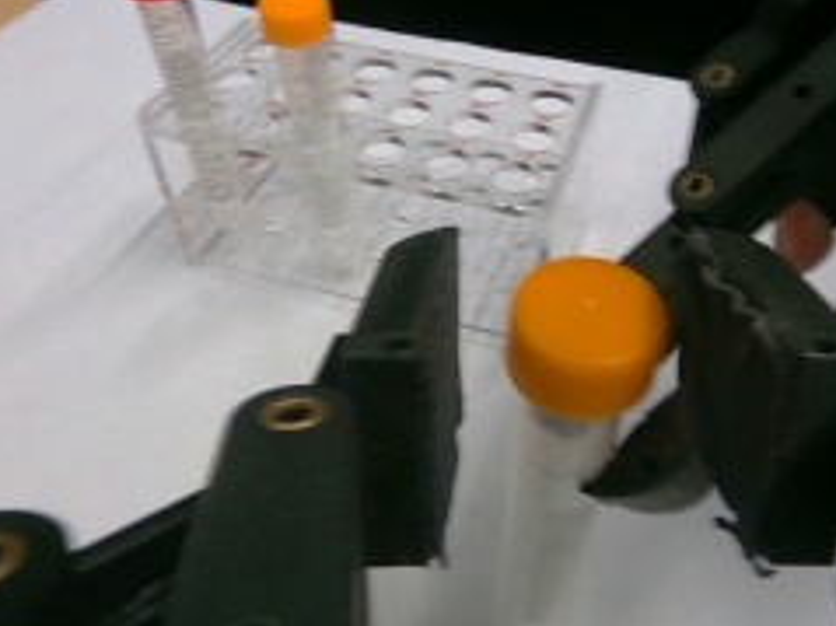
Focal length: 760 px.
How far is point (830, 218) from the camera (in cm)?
15.6
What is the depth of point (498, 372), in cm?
28.4
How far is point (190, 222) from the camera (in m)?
0.301
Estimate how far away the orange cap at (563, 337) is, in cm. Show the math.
Actual size ≈ 2.1 cm
Endpoints: (508, 337), (666, 337)
Size in pixels = 666 - 508 = 158 px
Distance from the camera = focal length * actual size / size in pixels = 760 * 2.1 / 158 = 10.1 cm
